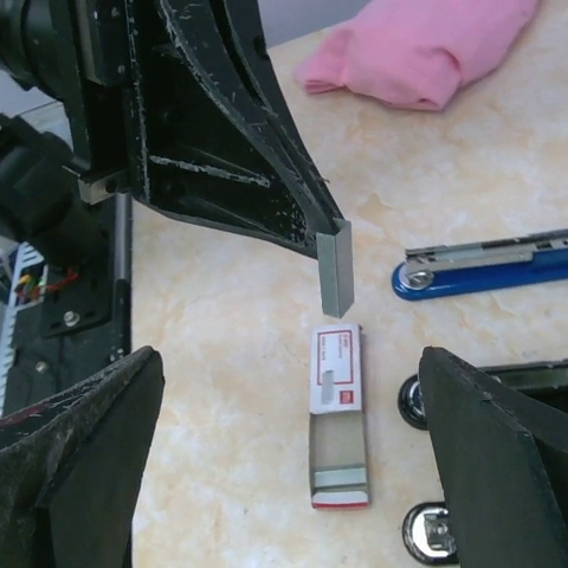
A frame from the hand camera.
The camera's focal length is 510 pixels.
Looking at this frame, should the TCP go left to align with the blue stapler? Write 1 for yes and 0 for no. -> 0
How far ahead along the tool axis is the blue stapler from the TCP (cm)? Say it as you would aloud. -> Nineteen centimetres
